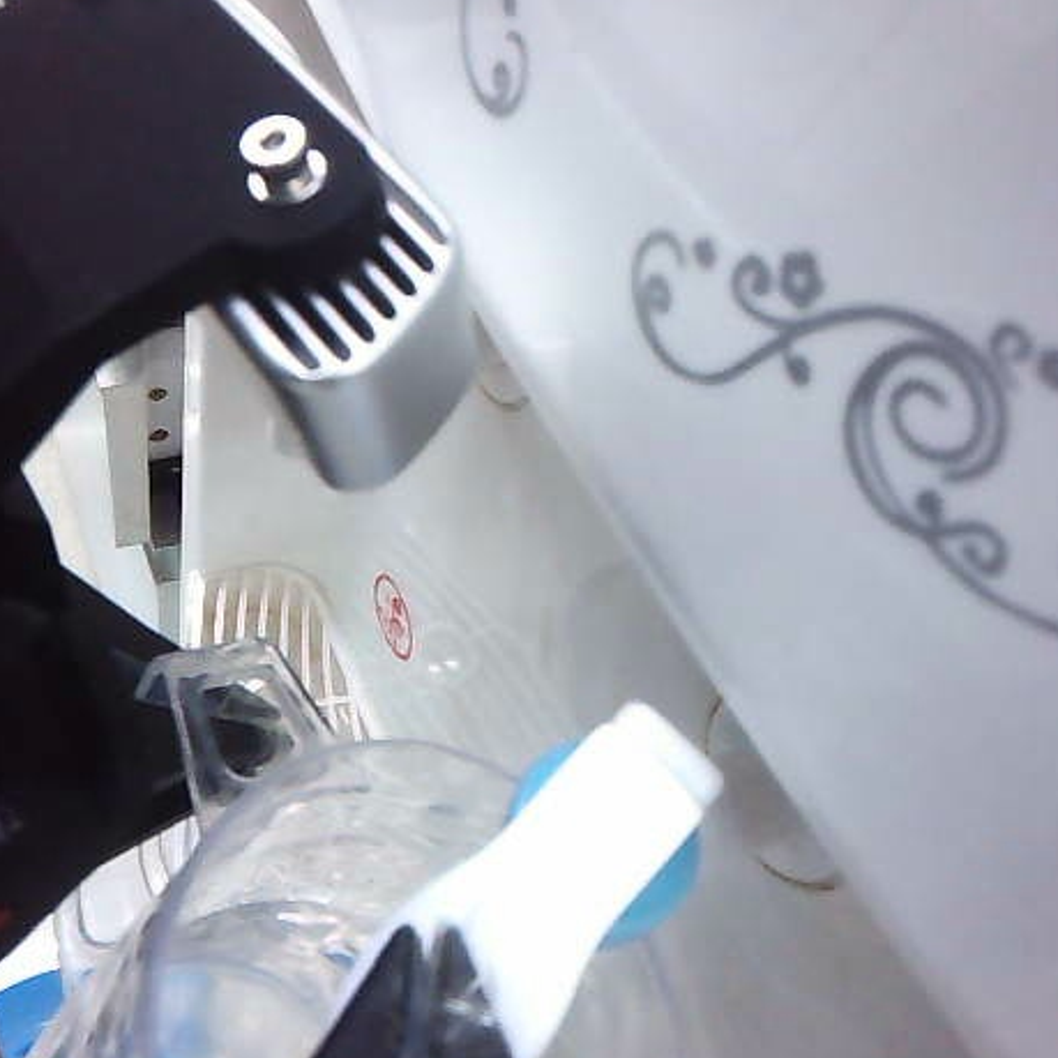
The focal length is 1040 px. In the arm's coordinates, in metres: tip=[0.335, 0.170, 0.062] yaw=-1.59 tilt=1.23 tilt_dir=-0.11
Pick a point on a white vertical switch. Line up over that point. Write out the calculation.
White vertical switch: pixel (561, 865)
Spot straight below the gripper: (418, 936)
Offset right in the picture ≈ 0.014 m
Offset up in the picture ≈ 0.008 m
Picture right, in the arm's axes = (cos(yaw), sin(yaw)) = (cos(-1.59), sin(-1.59)) = (-0.019, -1.000)
Picture up, in the arm's axes = (-sin(yaw), cos(yaw)) = (1.000, -0.019)
Move = offset right × picture right + offset up × picture up = 0.014 × (-0.019, -1.000) + 0.008 × (1.000, -0.019) = (0.008, -0.014) m
Goal = tip + move = (0.335, 0.170) + (0.008, -0.014) = (0.343, 0.156) m
Distance to move = √(0.008² + (-0.014)²) = 0.016 m
Lined up to begin with (within 0.02 m)? 0.016 < 0.02, so yes
